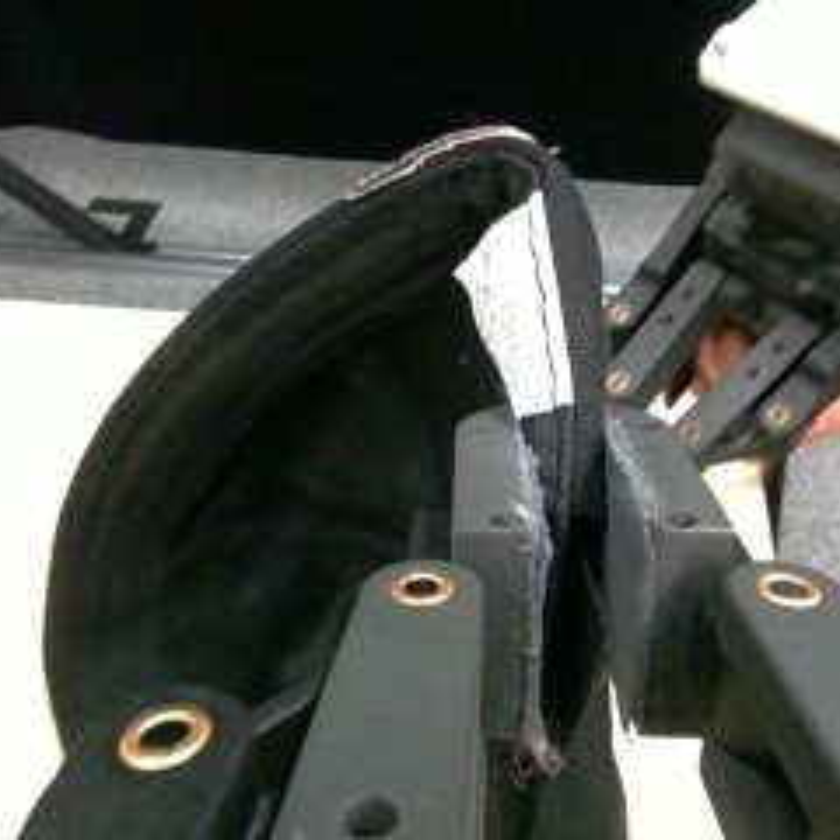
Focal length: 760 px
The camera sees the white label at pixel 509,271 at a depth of 0.103 m.
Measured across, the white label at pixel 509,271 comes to 0.011 m.
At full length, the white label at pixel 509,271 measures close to 0.027 m.
